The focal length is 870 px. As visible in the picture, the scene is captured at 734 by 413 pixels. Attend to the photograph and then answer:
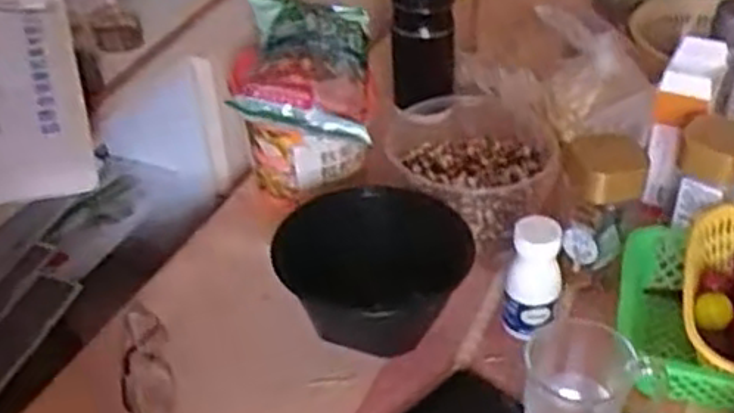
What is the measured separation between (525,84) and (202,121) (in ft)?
1.222

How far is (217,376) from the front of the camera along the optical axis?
0.740m

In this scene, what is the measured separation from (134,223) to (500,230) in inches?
15.54

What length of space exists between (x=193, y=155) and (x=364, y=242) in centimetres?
41.1

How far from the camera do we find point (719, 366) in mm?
625

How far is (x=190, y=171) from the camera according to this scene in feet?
3.582

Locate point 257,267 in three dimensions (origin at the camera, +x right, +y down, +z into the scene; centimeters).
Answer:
(-9.7, 5.8, 83.8)

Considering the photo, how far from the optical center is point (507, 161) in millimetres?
874

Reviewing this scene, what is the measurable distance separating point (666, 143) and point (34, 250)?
0.618 metres

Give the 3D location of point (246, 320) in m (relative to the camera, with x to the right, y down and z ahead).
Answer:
(-0.101, 0.101, 0.789)

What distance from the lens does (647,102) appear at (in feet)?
3.076

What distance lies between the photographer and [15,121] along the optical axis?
0.766 metres

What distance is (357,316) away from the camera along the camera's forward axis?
697 millimetres

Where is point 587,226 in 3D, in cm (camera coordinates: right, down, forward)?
(19.8, 1.7, 76.2)

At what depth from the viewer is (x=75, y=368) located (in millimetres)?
741

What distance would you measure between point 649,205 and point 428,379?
329 millimetres

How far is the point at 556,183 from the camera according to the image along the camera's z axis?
2.626ft

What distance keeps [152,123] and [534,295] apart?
53.6cm
